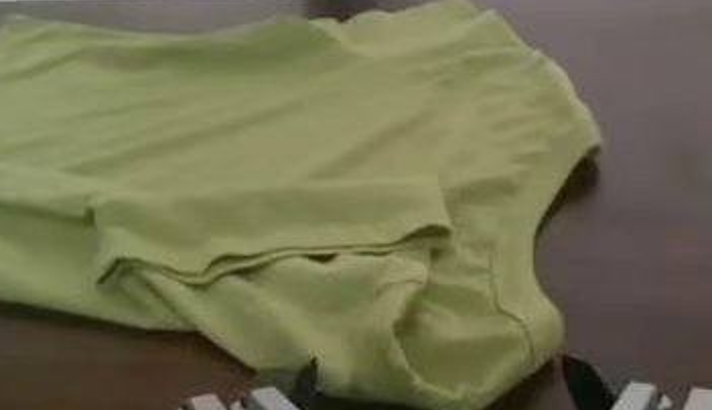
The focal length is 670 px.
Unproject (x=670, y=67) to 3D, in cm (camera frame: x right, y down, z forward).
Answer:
(25.5, -11.1, 52.3)

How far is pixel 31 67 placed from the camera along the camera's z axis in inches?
23.47

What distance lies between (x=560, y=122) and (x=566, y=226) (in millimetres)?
99

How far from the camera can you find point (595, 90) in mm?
498

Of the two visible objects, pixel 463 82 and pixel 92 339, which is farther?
pixel 463 82

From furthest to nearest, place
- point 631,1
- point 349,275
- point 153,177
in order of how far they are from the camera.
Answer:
point 631,1, point 153,177, point 349,275

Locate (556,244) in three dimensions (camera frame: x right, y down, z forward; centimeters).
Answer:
(10.6, 2.1, 34.3)

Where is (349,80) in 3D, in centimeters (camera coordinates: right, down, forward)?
(-0.4, -9.6, 52.3)

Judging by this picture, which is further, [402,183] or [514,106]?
[514,106]

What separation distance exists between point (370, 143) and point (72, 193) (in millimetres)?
177

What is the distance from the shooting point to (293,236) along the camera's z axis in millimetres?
344

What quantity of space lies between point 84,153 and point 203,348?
0.703ft

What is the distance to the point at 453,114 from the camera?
46.0cm

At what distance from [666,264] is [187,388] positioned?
0.233 meters

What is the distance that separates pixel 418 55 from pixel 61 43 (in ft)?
1.089

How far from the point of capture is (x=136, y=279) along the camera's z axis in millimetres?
329

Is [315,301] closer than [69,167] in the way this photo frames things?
Yes

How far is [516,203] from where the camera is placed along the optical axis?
36.4cm

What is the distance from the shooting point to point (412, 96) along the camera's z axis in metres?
0.491

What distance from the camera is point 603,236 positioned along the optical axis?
347mm

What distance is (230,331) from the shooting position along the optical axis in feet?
0.971

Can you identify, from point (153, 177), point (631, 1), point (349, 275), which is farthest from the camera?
point (631, 1)

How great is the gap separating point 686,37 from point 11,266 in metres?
0.551
